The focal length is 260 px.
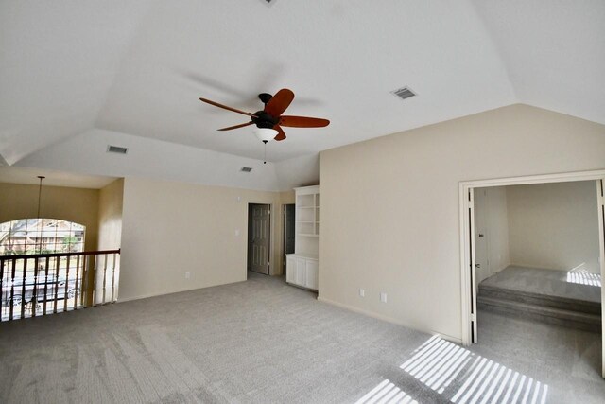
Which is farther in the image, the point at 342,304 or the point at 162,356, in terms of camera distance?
the point at 342,304

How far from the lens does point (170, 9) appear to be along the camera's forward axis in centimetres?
170

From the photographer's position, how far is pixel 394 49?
2.08m

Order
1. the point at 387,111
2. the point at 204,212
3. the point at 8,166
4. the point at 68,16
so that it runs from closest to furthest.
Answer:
the point at 68,16
the point at 387,111
the point at 8,166
the point at 204,212

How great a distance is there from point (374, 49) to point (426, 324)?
11.7ft

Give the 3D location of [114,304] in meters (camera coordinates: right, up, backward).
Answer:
(-3.45, -1.88, -4.77)

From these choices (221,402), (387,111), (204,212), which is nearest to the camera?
(221,402)

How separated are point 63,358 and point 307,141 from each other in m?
4.30

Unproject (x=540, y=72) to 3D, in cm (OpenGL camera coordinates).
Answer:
(190, 103, -207)

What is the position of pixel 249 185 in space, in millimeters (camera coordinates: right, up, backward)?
(-1414, 425, -6871)

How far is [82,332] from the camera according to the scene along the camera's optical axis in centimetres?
354

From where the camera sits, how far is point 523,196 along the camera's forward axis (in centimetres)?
677

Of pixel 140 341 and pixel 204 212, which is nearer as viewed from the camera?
pixel 140 341

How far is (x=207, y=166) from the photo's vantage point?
5621mm

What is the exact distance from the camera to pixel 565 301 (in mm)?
4082

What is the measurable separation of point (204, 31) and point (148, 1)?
38cm

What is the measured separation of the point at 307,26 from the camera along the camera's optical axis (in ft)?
6.02

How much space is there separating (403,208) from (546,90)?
6.89ft

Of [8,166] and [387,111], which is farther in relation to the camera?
[8,166]

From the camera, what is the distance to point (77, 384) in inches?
94.7

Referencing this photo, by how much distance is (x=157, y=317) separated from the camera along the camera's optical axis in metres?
4.14

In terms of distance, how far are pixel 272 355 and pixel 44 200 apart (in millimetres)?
7571

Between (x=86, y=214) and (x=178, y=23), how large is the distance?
305 inches
